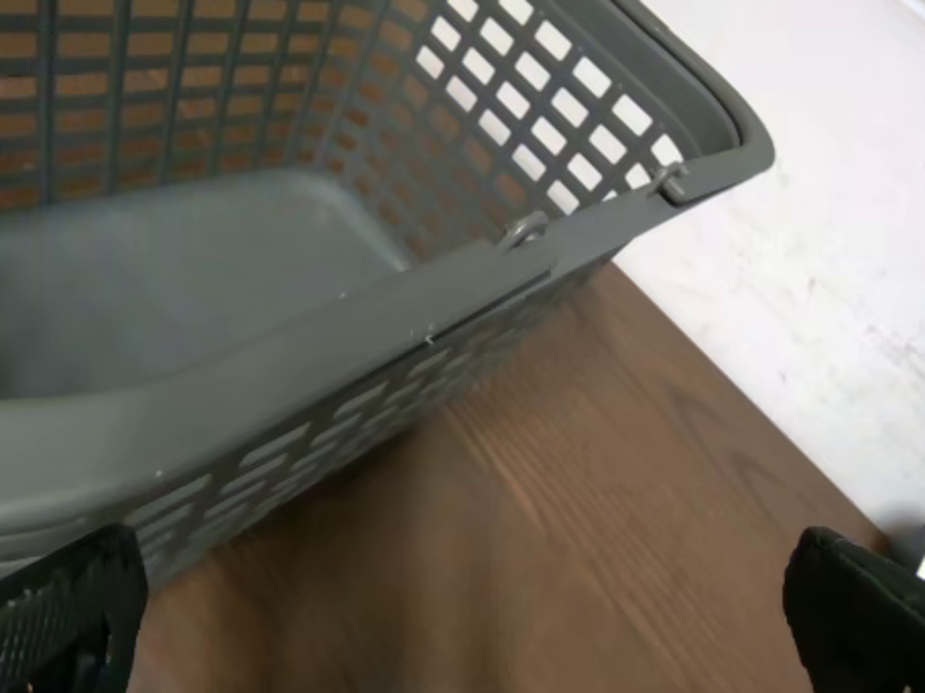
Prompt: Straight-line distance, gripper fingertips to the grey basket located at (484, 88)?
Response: 39.1 cm

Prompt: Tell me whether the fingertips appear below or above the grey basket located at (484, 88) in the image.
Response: below

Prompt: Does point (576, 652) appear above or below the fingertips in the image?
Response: below

